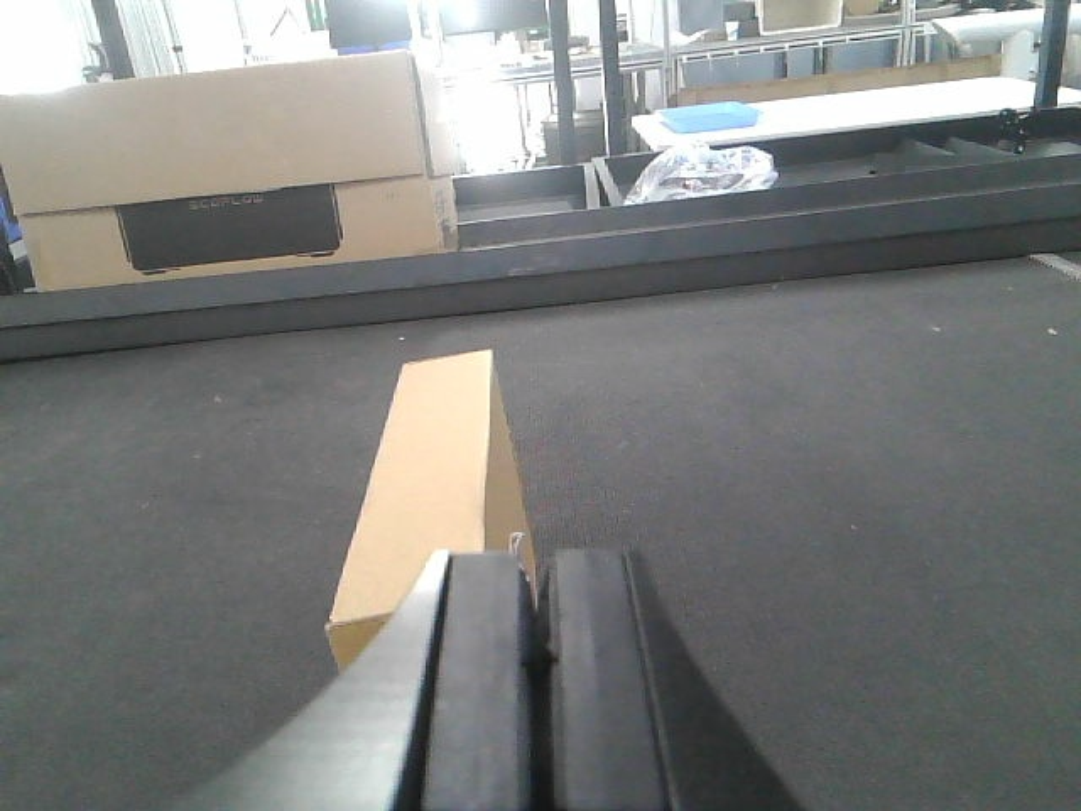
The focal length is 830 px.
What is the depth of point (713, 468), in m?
0.622
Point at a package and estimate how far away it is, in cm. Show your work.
Pixel: (688, 169)
Endpoints: (641, 176), (772, 161)
Size in the image = √((772 − 641)² + (176 − 161)²) = 132 px
Physical size ≈ 26.0 cm
Distance from the camera = focal length × physical size ÷ size in the image = 830 × 26.0 ÷ 132 = 163.5 cm
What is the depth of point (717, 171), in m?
1.671
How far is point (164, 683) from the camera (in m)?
0.472
